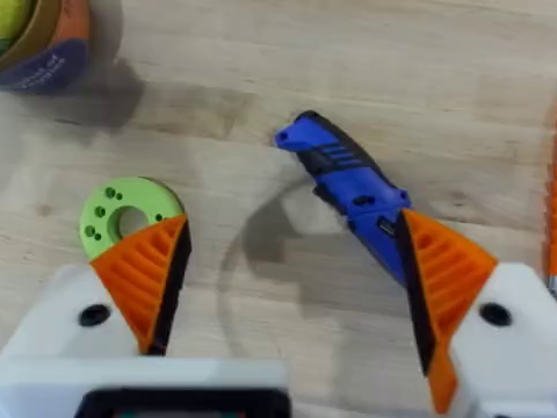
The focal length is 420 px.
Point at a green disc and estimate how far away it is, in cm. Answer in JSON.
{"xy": [127, 192], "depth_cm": 37.2}
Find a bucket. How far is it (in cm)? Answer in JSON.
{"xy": [43, 59], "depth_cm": 32.9}
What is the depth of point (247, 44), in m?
0.389
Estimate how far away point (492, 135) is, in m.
0.377
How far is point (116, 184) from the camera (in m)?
0.372
